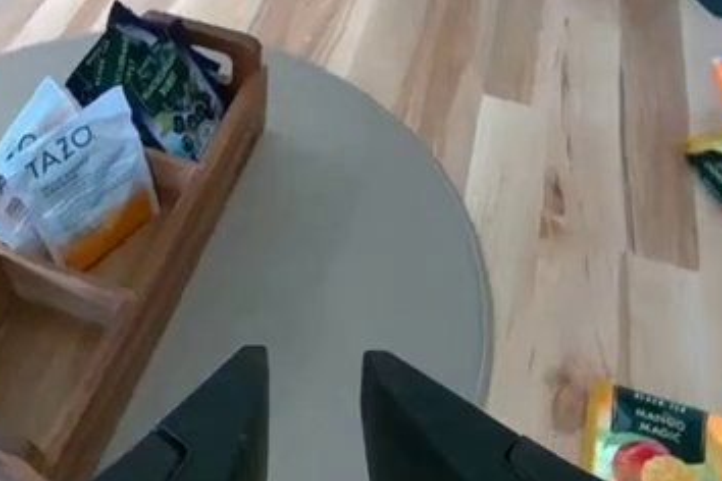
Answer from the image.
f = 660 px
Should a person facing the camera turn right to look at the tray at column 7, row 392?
Yes.
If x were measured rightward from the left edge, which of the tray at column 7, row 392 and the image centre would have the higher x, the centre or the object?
The centre.
